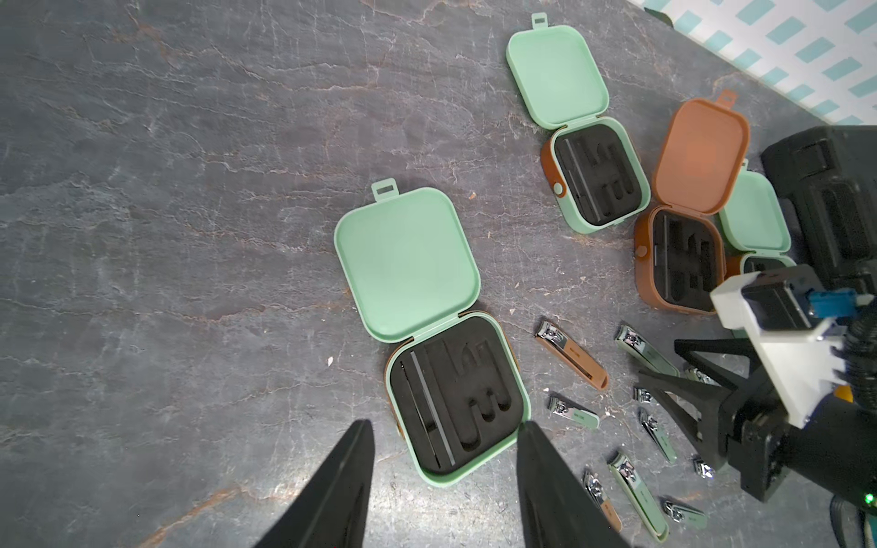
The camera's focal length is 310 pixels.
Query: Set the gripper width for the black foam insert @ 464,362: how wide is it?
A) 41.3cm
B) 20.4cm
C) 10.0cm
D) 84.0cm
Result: C)
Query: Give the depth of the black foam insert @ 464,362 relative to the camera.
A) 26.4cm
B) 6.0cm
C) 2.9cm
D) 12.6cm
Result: A)
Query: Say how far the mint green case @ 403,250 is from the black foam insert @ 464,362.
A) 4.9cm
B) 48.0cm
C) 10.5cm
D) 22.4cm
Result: C)
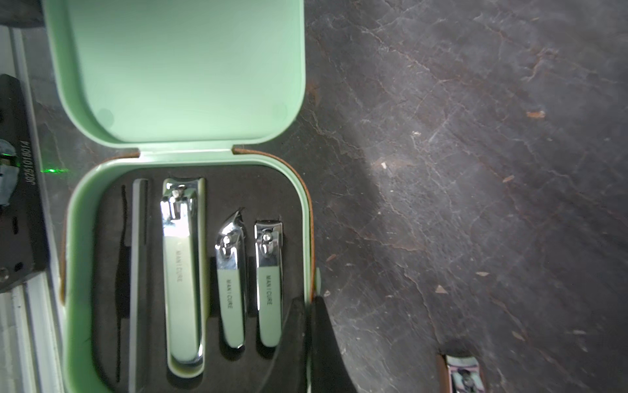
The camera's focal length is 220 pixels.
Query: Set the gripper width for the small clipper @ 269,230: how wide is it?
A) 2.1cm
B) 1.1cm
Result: B)
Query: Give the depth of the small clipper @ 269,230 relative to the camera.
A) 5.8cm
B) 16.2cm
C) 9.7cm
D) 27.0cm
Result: C)
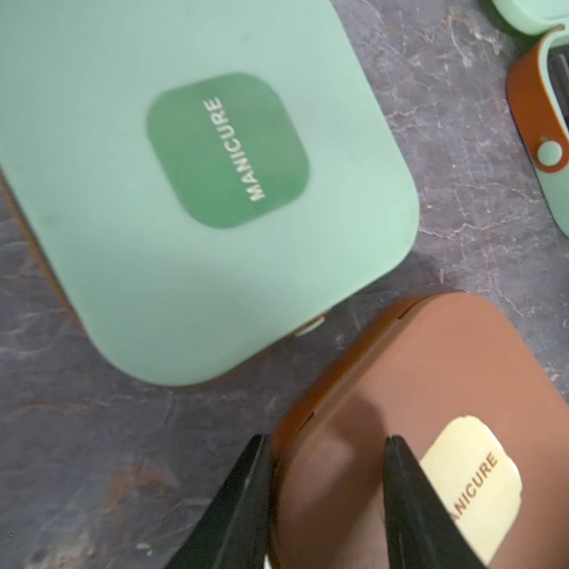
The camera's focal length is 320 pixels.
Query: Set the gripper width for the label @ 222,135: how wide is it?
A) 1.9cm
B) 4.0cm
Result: B)
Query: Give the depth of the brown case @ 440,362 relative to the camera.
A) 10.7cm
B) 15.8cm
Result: A)
